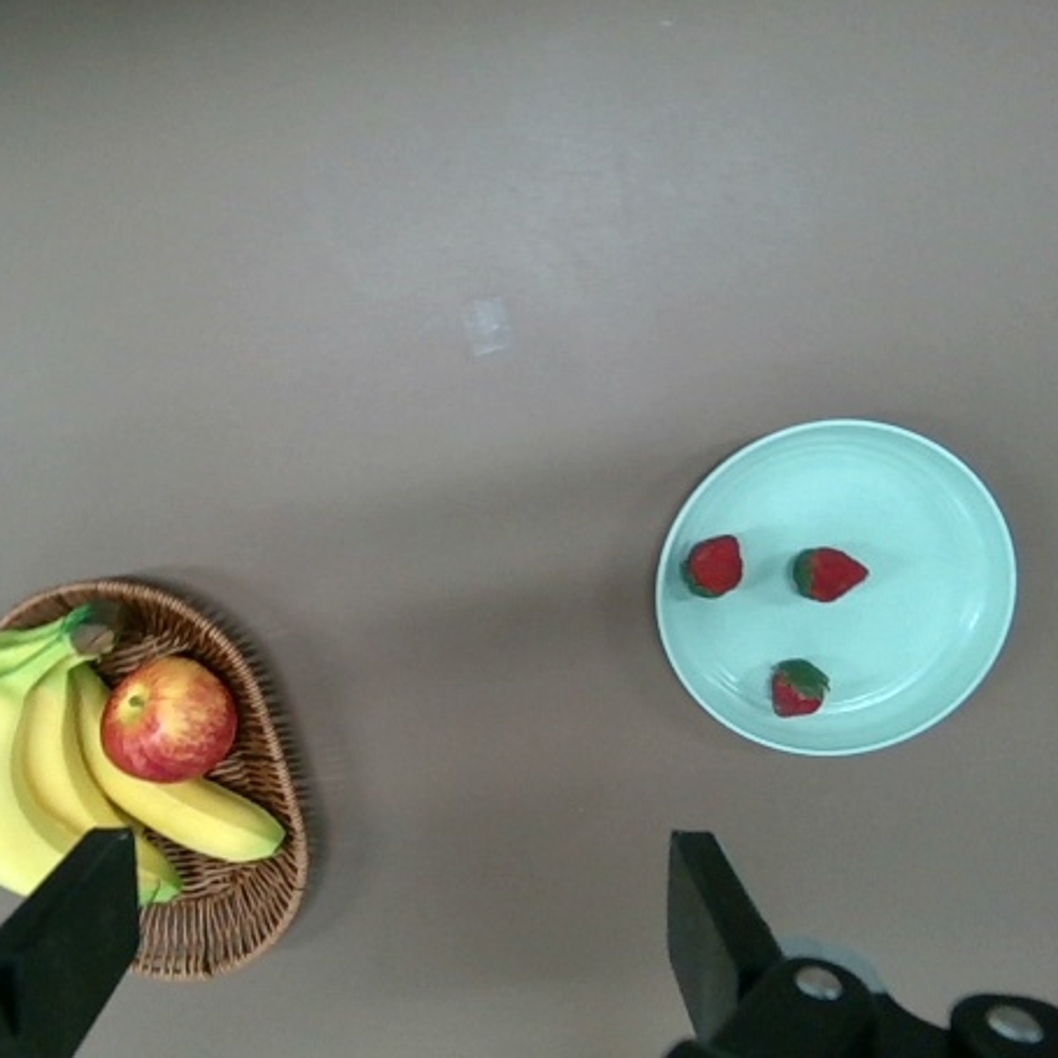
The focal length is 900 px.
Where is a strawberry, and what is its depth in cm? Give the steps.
Pixel: (824, 570)
Edges: (797, 560), (851, 587)
Apparent size = √((851 − 797)² + (587 − 560)²) = 60 px
Real size ≈ 3.3 cm
Distance = focal length × real size ÷ apparent size = 900 × 3.3 ÷ 60 = 49.5 cm
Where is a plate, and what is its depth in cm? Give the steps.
Pixel: (908, 640)
Edges: (656, 587), (1014, 587)
Apparent size = 1014 − 656 = 358 px
Real size ≈ 19.6 cm
Distance = focal length × real size ÷ apparent size = 900 × 19.6 ÷ 358 = 49.3 cm
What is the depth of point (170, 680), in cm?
53.3
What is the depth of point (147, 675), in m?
0.539
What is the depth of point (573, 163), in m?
0.499
